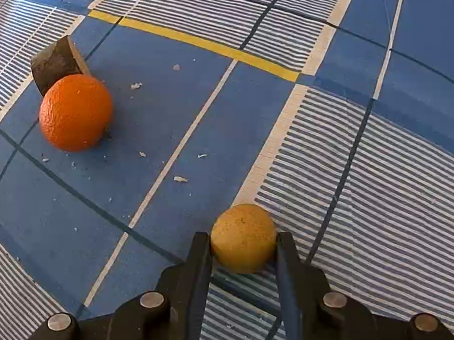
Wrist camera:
<question>If the arm was aimed at the small pale-yellow round fruit at (244, 233) but stopped at the orange round citrus at (77, 107), on which side of its target did it miss, left or right? Answer in JSON.</question>
<answer>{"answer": "left"}</answer>
<question>From the camera's perspective, is 'to the right of the small pale-yellow round fruit at (244, 233)' a wrong description of where the orange round citrus at (77, 107) is? Answer in JSON.</question>
<answer>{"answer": "yes"}</answer>
